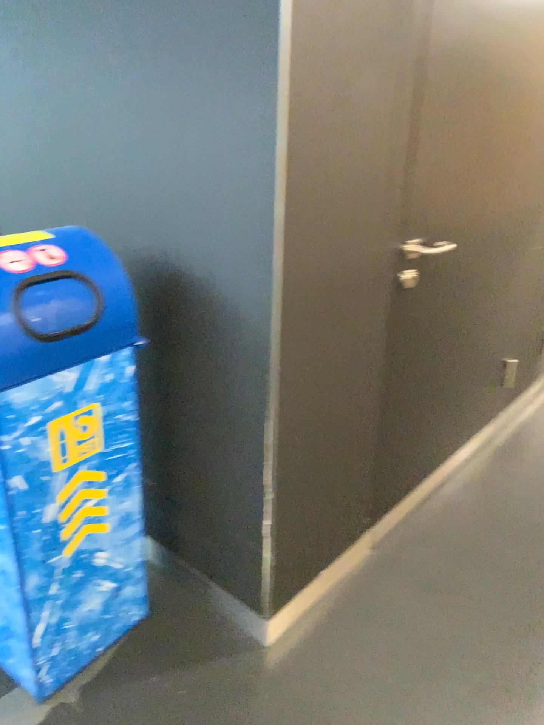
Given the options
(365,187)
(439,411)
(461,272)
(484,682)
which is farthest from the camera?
(439,411)

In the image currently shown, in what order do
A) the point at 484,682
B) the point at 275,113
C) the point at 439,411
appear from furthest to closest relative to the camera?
the point at 439,411 → the point at 484,682 → the point at 275,113

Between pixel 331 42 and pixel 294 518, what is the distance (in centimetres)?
113

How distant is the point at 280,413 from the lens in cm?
140

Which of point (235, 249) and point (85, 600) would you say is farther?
point (85, 600)

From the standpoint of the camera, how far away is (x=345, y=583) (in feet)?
6.12

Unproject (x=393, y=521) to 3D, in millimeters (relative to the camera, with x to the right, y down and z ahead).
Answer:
(434, 588, 2121)

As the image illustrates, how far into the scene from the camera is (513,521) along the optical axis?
7.16ft

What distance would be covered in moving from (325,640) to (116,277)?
3.73 feet

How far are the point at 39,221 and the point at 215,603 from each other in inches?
50.5

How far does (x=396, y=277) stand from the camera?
1.66 metres

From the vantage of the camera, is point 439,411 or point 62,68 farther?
point 439,411

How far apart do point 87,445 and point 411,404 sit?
1.05 m

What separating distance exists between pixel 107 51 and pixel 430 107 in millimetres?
818

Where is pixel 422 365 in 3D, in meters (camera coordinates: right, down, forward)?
(0.49, 0.03, 1.94)

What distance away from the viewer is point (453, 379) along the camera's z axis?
2.17 metres

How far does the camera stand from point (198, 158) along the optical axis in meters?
1.33

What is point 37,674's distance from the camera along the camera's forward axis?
57.1 inches

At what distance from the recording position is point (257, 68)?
116 cm

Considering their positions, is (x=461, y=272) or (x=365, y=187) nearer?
(x=365, y=187)

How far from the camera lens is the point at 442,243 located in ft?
5.94

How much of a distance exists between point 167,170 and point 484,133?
1.03 m

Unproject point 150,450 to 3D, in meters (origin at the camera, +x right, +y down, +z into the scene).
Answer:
(-0.36, 0.29, 1.79)
